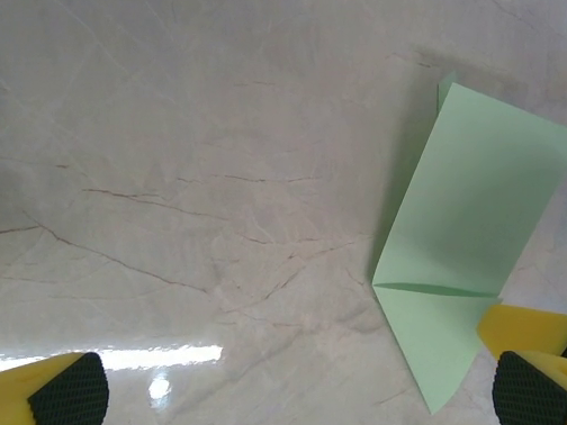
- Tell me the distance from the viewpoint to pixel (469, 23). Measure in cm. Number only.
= 22.0
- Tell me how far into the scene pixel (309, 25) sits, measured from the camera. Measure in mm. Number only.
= 162
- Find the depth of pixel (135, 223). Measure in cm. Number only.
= 13.9
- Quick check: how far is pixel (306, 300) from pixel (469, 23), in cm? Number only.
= 16.2
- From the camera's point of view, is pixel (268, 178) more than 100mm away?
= Yes.
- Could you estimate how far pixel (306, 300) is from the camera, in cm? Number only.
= 19.1
